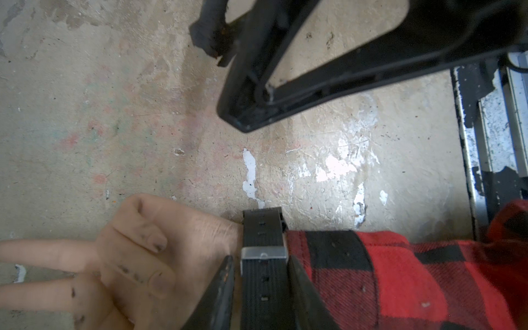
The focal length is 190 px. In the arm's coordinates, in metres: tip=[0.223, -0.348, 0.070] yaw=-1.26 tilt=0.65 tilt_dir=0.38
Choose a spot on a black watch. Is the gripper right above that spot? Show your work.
Black watch: pixel (264, 237)
Where the gripper would land: (262, 266)
Gap right in the image ~ 0.001 m
Gap up in the image ~ 0.014 m
Image right, in the arm's axes = (cos(yaw), sin(yaw)) = (cos(-1.26), sin(-1.26)) = (0.306, -0.952)
Image up, in the arm's axes = (-sin(yaw), cos(yaw)) = (0.952, 0.306)
Move = gap right * image right + gap up * image up = 0.001 * (0.306, -0.952) + 0.014 * (0.952, 0.306) = (0.014, 0.003) m
Goal = tip + move = (0.223, -0.348) + (0.014, 0.003) = (0.237, -0.345) m
Length of the move = sqrt(0.014**2 + 0.003**2) = 0.014 m
Lined up (within 0.02 m)? 0.014 < 0.02, so yes
